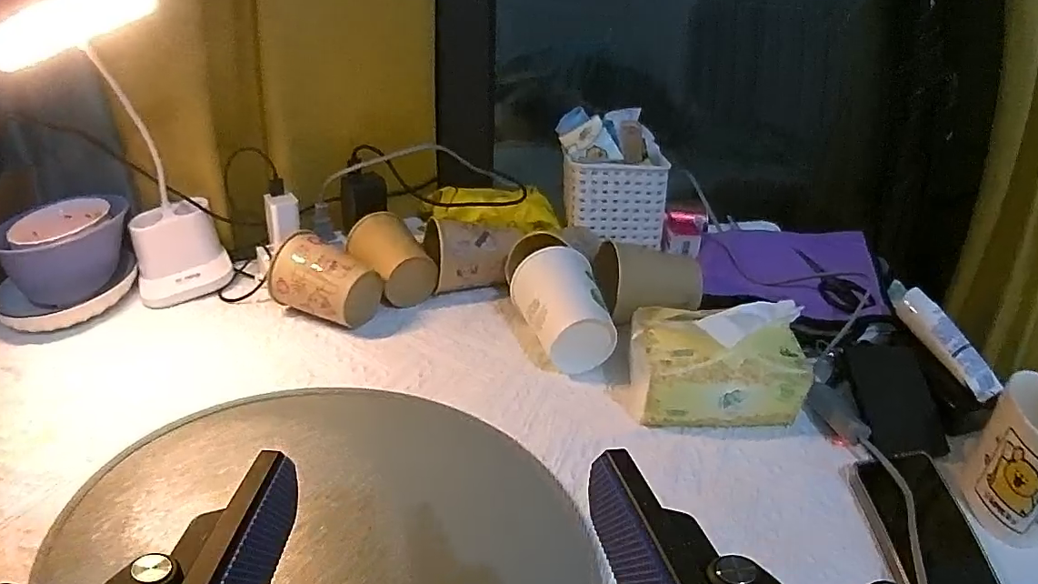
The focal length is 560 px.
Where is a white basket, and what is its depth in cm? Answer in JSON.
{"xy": [619, 201], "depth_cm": 52.1}
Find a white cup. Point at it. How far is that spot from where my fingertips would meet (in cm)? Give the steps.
Where the fingertips would meet: at (447, 465), depth ≈ 12.9 cm
White cup: at (553, 287), depth ≈ 41.6 cm
Ahead = object depth − fingertip depth = 41.6 − 12.9 = 28.7 cm
Right of the fingertips ≈ 8.2 cm
Down from the fingertips ≈ -5.4 cm
Straight-line distance = √(ahead² + right² + down²) = √(28.7² + 8.2² + (-5.4)²) = 30.3 cm
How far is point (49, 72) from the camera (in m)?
0.470
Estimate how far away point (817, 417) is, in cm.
34.0
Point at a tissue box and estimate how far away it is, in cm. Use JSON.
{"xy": [689, 377], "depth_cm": 33.4}
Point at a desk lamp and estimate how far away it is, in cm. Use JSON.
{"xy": [184, 263], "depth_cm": 55.3}
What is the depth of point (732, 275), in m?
0.477
